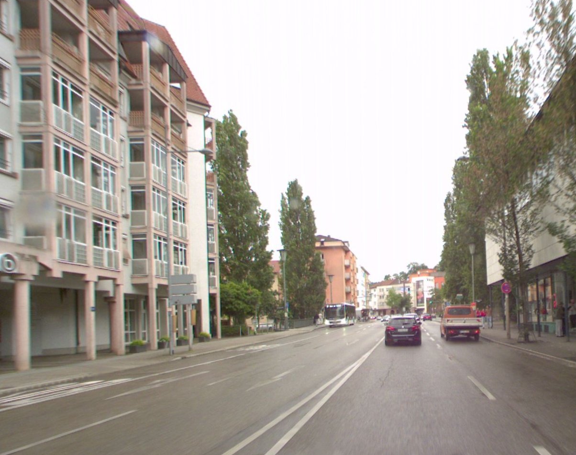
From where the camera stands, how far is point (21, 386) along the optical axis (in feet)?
52.0

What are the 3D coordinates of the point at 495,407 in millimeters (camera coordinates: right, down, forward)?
(3328, 2841, 6667)

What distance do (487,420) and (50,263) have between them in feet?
66.4

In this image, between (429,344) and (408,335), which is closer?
(408,335)

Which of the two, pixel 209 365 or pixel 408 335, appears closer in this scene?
pixel 209 365

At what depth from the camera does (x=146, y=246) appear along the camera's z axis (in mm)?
29799

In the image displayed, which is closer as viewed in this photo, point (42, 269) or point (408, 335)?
point (408, 335)

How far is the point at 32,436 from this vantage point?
7.96 meters

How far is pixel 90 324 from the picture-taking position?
23.9 m

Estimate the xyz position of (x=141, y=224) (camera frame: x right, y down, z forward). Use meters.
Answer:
(-7.78, 0.08, 30.13)

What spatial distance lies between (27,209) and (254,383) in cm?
1520

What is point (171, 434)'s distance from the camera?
6.96 m

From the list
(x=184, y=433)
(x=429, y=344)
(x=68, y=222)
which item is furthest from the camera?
(x=68, y=222)

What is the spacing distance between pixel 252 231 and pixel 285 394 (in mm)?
47755

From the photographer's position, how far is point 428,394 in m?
8.14

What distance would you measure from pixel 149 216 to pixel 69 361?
29.7 feet

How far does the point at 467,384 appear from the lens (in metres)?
8.89

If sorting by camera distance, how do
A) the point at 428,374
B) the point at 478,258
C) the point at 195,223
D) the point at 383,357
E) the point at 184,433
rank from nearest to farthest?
the point at 184,433 < the point at 428,374 < the point at 383,357 < the point at 195,223 < the point at 478,258

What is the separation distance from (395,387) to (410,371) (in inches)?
102

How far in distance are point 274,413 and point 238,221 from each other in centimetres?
4903

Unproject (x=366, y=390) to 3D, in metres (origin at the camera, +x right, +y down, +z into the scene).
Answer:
(1.57, 3.24, 9.02)

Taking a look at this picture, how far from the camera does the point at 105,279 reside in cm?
2568

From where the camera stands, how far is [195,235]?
3939cm
